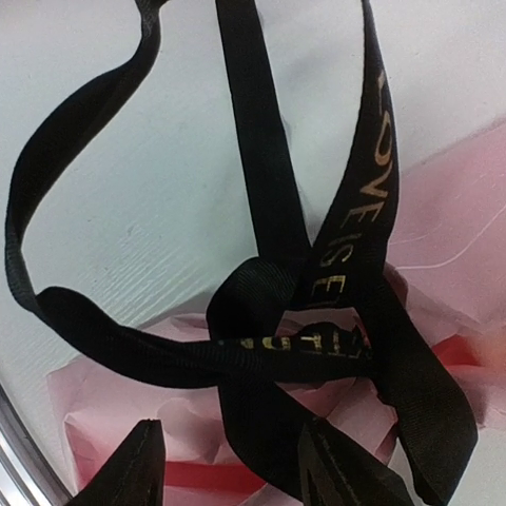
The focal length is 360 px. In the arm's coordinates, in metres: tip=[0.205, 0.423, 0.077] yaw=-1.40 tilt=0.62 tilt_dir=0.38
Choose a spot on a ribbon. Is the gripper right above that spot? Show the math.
Ribbon: pixel (249, 158)
Where the gripper would land: (244, 420)
Error right in the picture ≈ -0.003 m
Error up in the picture ≈ 0.112 m
Picture right, in the arm's axes = (cos(yaw), sin(yaw)) = (cos(-1.40), sin(-1.40)) = (0.170, -0.985)
Picture up, in the arm's axes = (-sin(yaw), cos(yaw)) = (0.985, 0.170)
Move = error right · picture right + error up · picture up = -0.003 · (0.170, -0.985) + 0.112 · (0.985, 0.170) = (0.110, 0.022) m
Goal = tip + move = (0.205, 0.423) + (0.110, 0.022) = (0.315, 0.445) m
Distance to move = √(0.110² + 0.022²) = 0.112 m
Lined up (within 0.02 m)? 0.112 ≥ 0.02, so no
